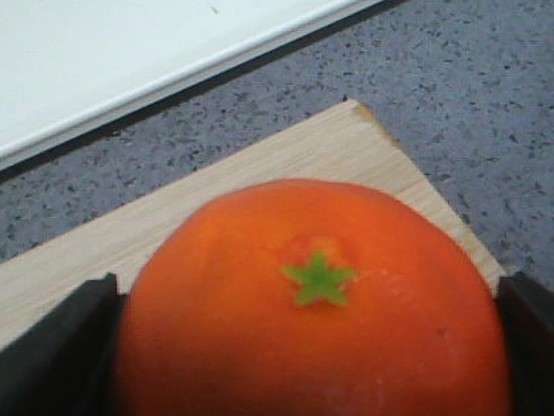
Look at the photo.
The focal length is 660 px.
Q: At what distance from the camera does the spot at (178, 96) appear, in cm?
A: 21
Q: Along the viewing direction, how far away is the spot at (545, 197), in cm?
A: 18
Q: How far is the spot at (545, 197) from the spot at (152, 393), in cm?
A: 13
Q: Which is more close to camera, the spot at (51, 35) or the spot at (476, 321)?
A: spot at (476, 321)
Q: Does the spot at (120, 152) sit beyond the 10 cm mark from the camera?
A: Yes
